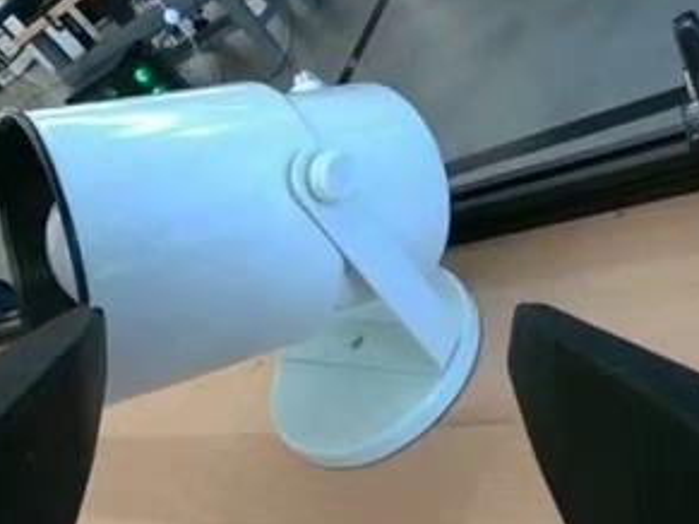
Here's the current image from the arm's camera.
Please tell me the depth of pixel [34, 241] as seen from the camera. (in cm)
Maybe 30.5 centimetres.
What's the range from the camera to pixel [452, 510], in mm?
Approximately 284 millimetres.
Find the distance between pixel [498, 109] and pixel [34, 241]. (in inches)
About 78.4 inches.
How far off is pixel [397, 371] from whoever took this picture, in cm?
Roughly 33.0 centimetres.
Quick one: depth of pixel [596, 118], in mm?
Around 1891 millimetres.
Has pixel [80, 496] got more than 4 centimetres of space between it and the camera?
yes
